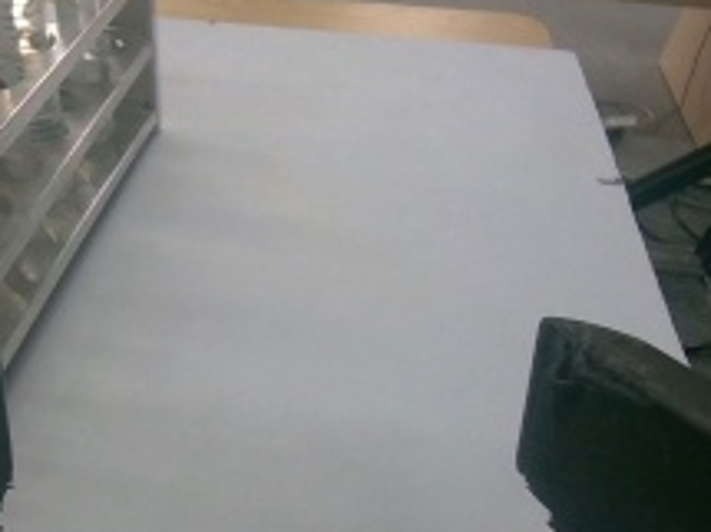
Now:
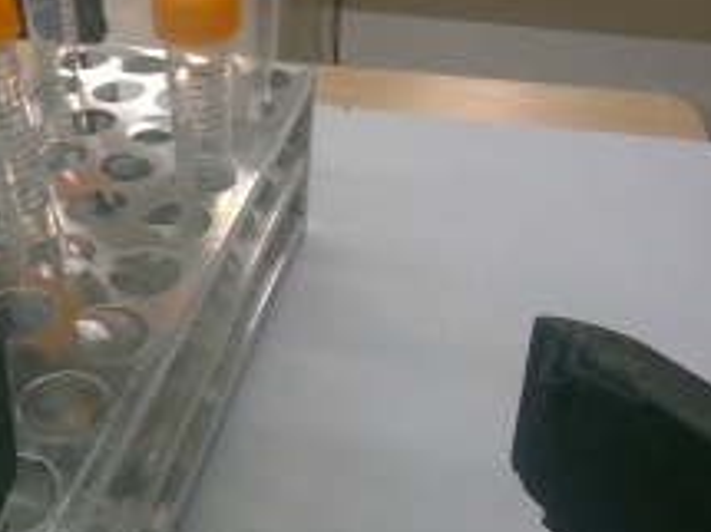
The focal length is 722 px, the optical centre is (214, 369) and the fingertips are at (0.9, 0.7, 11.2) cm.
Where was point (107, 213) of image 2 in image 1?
out of view
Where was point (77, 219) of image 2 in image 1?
out of view
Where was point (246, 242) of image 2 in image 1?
[78, 118]
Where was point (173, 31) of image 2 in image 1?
out of view
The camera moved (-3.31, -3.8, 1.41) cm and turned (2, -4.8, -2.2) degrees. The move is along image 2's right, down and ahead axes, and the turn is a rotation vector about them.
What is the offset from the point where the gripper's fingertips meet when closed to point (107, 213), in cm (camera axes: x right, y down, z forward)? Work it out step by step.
Match in image 1: out of view, so can't triangulate
Estimated depth ≈ 20.0 cm
Right of the camera = (x − centre x) × depth / focal length = (107 − 214) × 20.0 / 722 = -3.0 cm
Down from the camera = (y − centre y) × depth / focal length = (213 − 369) × 20.0 / 722 = -4.3 cm
From the fingertips = (right, down, depth) − fingertips = (-3.0, -4.3, 20.0) − (0.9, 0.7, 11.2) = (-3.9, -5.0, 8.8) cm
If I closed now, would that point be between the fingertips? no
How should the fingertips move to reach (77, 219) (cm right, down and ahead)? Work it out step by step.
Match in image 1: out of view, so can't triangulate
Estimated depth ≈ 19.8 cm
Right of the camera = (x − centre x) × depth / focal length = (77 − 214) × 19.8 / 722 = -3.8 cm
Down from the camera = (y − centre y) × depth / focal length = (219 − 369) × 19.8 / 722 = -4.1 cm
From the fingertips = (right, down, depth) − fingertips = (-3.8, -4.1, 19.8) − (0.9, 0.7, 11.2) = (-4.7, -4.8, 8.6) cm
If I closed now, would that point be between the fingertips? no
